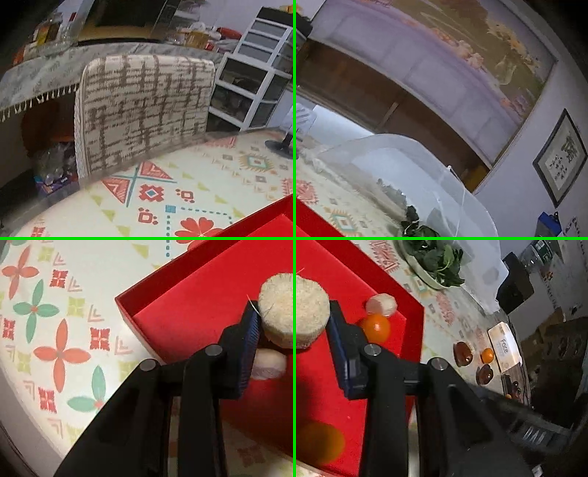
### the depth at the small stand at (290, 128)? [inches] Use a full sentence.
Along the camera's viewing axis, the small stand at (290, 128) is 16.6 inches out.

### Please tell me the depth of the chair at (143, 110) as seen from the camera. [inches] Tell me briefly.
The chair at (143, 110) is at a depth of 13.6 inches.

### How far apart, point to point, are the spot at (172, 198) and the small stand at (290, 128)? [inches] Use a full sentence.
The 3D distance between the spot at (172, 198) and the small stand at (290, 128) comes to 11.9 inches.

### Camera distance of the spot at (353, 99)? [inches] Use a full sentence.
The distance from the camera to the spot at (353, 99) is 50.8 inches.

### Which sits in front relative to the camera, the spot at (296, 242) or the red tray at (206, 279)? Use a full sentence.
In the comparison between the spot at (296, 242) and the red tray at (206, 279), the closer to the camera is the red tray at (206, 279).

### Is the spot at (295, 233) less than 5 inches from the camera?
No

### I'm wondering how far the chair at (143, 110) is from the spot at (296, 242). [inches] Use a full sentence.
distance from the spot at (296, 242) to the chair at (143, 110) is roughly 17.6 inches

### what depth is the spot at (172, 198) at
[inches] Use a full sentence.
Looking through the camera, the spot at (172, 198) is about 9.0 inches away.

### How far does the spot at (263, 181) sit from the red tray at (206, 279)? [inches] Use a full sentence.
The red tray at (206, 279) and the spot at (263, 181) sit about 8.1 inches from each other.

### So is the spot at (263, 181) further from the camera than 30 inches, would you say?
No

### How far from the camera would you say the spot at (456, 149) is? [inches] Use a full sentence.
The estimated depth of the spot at (456, 149) from the camera is 45.4 inches.

